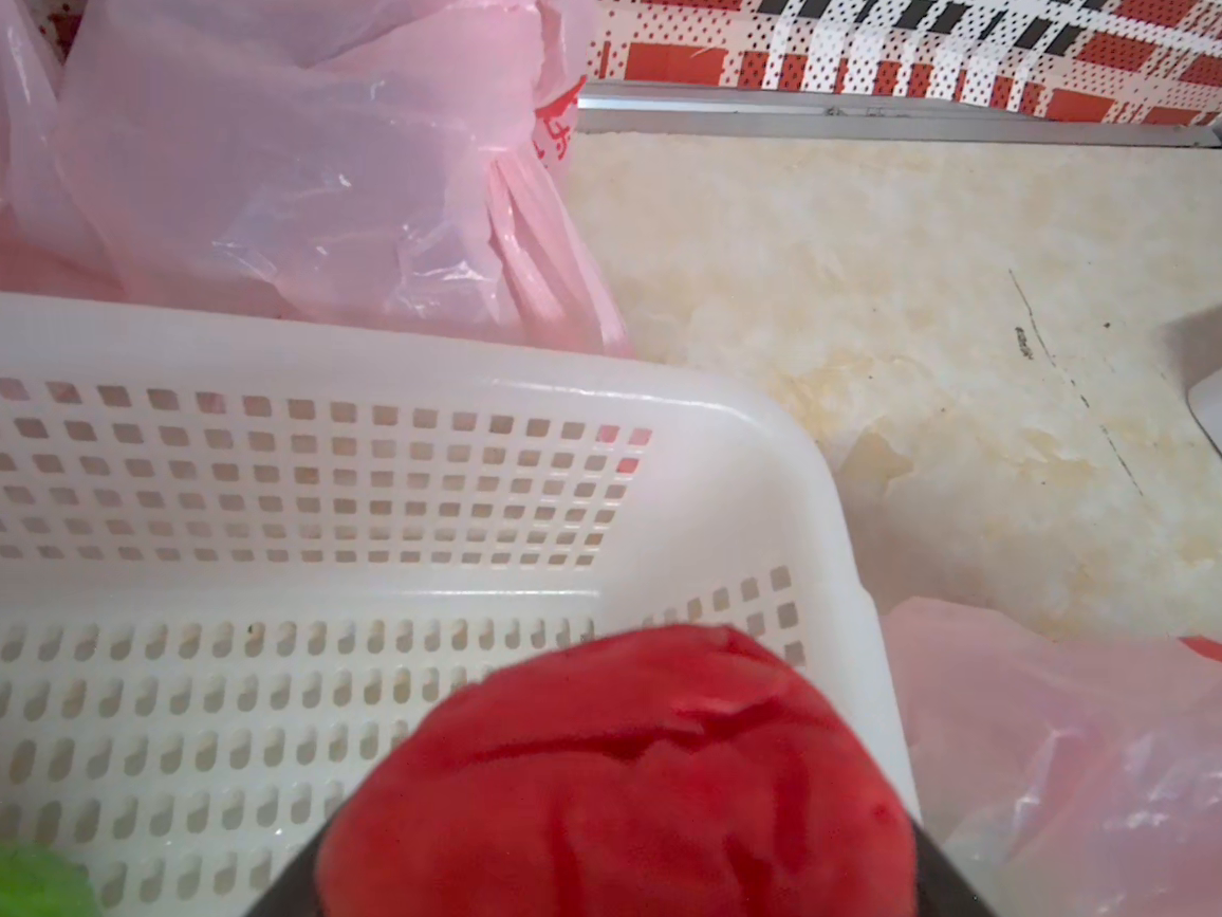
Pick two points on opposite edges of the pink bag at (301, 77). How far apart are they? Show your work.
Actual size ~ 16.2 cm
Edges: (66, 77), (578, 77)
Size in the image = 578 - 66 = 512 px
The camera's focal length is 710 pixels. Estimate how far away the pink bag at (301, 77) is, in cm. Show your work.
Depth = focal length * actual size / size in the image = 710 * 16.2 / 512 = 22.5 cm
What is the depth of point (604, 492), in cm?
23.6
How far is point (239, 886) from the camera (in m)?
0.212
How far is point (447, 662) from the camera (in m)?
0.256
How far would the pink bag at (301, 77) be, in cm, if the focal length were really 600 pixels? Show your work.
Depth = focal length * actual size / size in the image = 600 * 16.2 / 512 = 19.0 cm
